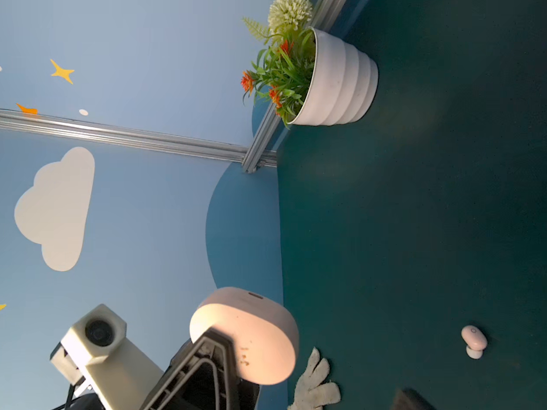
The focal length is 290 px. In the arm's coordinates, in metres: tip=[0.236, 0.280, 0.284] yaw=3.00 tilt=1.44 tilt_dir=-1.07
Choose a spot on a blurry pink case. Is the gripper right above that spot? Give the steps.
Blurry pink case: at (253, 317)
Where the gripper would land: right of the picture
Offset right in the picture ≈ -0.035 m
Offset up in the picture ≈ 0.034 m
Picture right, in the arm's axes = (cos(yaw), sin(yaw)) = (cos(3.00), sin(3.00)) = (-0.990, 0.141)
Picture up, in the arm's axes = (-sin(yaw), cos(yaw)) = (-0.141, -0.990)
Move = offset right × picture right + offset up × picture up = -0.035 × (-0.990, 0.141) + 0.034 × (-0.141, -0.990) = (0.030, -0.039) m
Goal = tip + move = (0.236, 0.280) + (0.030, -0.039) = (0.266, 0.241) m
Distance to move = √(0.030² + (-0.039)²) = 0.049 m
Lined up (within 0.02 m)? 0.049 ≥ 0.02, so no
